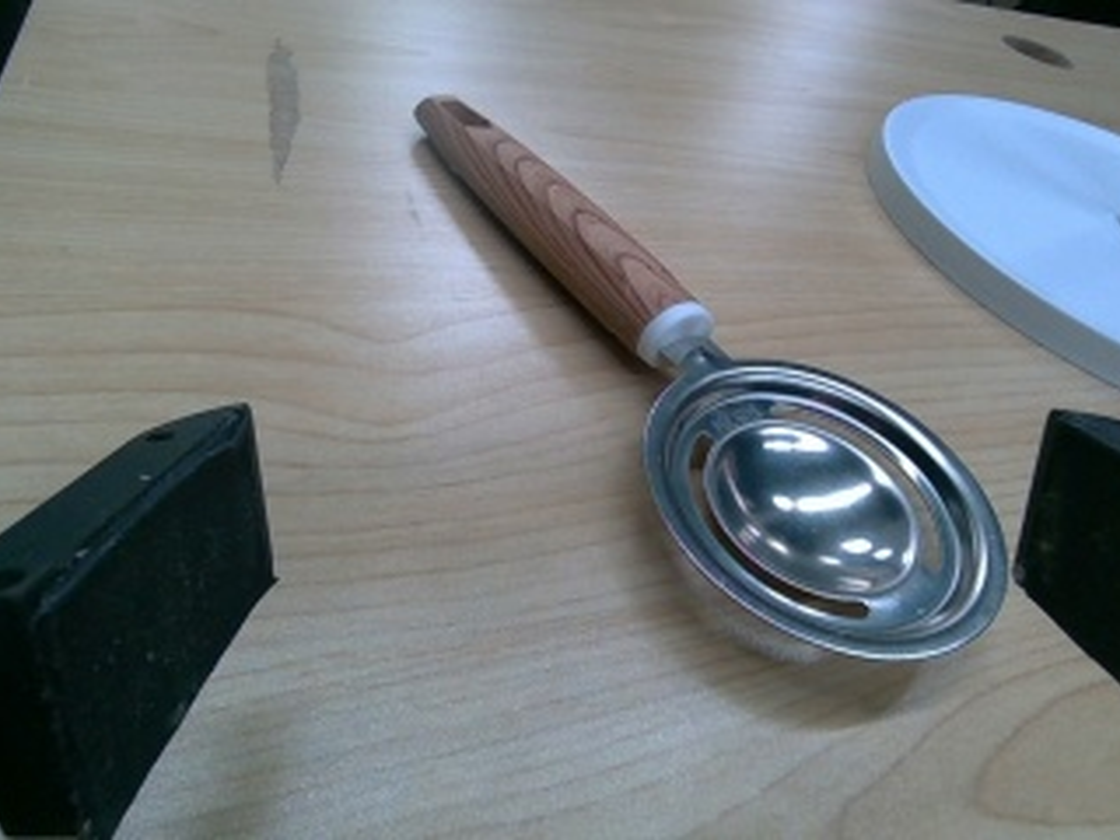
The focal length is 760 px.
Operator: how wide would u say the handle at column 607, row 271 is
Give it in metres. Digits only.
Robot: 0.019
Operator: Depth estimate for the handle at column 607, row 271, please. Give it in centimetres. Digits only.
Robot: 17.7
